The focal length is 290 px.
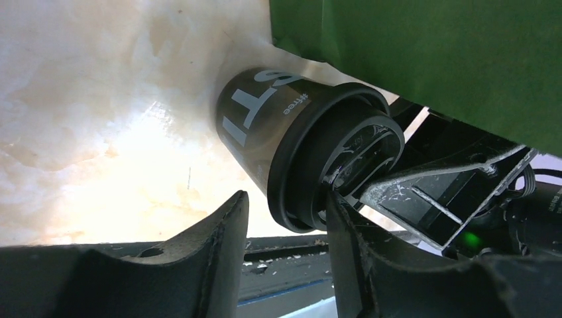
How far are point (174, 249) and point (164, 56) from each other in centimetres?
12.9

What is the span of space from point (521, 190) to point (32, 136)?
0.34 m

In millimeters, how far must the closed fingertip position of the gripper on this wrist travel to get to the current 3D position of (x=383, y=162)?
59

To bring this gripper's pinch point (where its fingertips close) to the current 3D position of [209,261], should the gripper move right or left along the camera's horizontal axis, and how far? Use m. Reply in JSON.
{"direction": "left", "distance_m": 0.019}

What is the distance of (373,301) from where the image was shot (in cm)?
6.3

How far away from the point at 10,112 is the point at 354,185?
174mm

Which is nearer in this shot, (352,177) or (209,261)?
(209,261)

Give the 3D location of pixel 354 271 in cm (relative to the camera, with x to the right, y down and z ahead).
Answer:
(1.9, 3.1, 7.9)

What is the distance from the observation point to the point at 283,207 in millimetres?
138

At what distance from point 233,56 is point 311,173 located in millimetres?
107

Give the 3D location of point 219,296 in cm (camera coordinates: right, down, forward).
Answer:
(-1.9, 3.9, 8.1)

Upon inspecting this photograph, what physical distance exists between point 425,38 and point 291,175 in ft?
0.27

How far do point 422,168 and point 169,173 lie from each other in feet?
0.56

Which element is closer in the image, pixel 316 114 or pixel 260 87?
pixel 316 114

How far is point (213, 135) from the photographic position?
0.21 m

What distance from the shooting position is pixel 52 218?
169 millimetres

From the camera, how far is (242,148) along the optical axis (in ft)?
0.54

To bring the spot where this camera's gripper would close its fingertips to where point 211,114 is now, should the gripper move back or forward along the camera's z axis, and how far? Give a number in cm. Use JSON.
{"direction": "forward", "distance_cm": 5.4}

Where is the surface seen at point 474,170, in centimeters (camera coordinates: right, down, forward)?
(12.6, 0.8, 18.9)

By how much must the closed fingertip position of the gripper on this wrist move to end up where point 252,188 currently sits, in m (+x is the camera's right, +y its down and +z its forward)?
(-0.031, 0.008, 0.119)

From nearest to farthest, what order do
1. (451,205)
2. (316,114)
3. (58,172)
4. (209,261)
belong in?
1. (209,261)
2. (316,114)
3. (58,172)
4. (451,205)

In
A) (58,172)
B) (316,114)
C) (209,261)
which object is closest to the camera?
(209,261)

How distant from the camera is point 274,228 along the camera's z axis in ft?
1.06

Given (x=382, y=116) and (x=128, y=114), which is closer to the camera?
(x=382, y=116)

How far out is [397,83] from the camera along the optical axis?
143mm

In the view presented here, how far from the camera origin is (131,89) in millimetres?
162

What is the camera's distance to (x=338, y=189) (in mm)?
153
